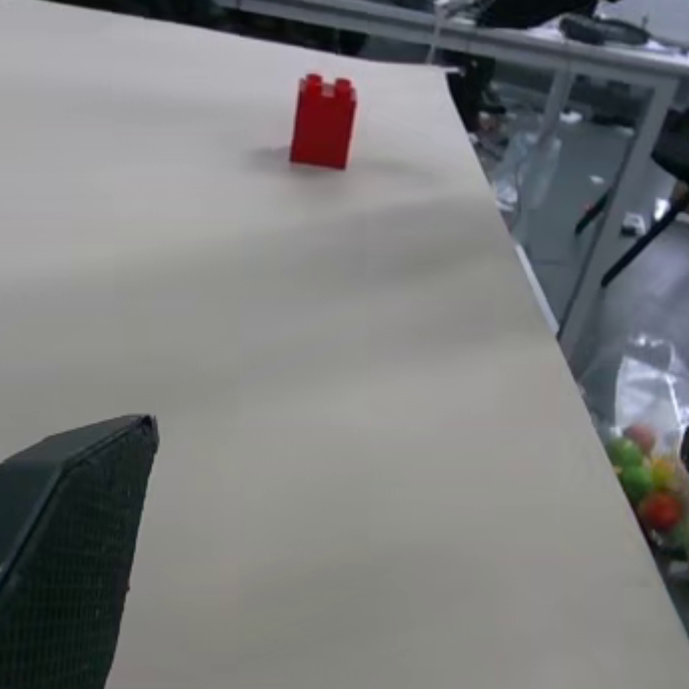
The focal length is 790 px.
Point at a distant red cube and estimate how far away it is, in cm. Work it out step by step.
Location: (324, 120)
Opposite edges: (318, 166), (330, 81)
Size in the image = √((330 − 318)² + (166 − 81)²) = 86 px
Physical size ≈ 3.9 cm
Depth = focal length × physical size / size in the image = 790 × 3.9 / 86 = 35.8 cm
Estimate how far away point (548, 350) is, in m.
0.269
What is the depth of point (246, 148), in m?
0.380
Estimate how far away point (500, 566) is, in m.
0.181
